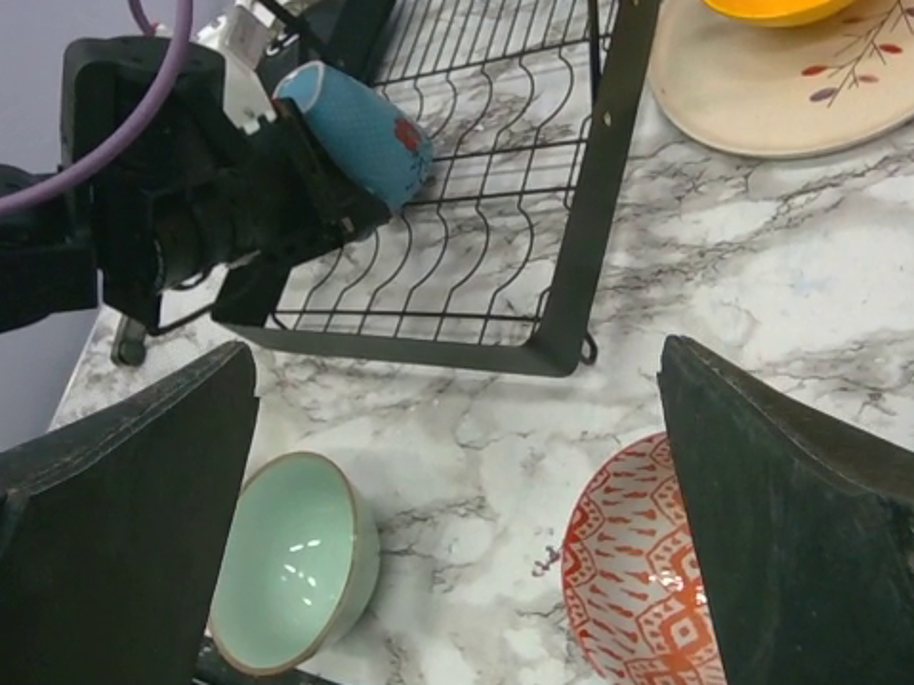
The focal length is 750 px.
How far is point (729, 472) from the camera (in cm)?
10.8
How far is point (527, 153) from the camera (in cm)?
55.5
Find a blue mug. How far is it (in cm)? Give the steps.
Pixel: (376, 145)
Edges: (299, 67), (419, 187)
Size in the image = √((419 − 299)² + (187 − 67)²) = 170 px
Physical size ≈ 11.7 cm
Depth = focal length × physical size / size in the image = 750 × 11.7 / 170 = 51.6 cm
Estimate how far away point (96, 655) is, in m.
0.089
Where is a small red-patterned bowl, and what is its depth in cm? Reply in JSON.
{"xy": [630, 575], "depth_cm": 35.7}
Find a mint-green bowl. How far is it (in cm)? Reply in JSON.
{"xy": [300, 561], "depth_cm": 47.0}
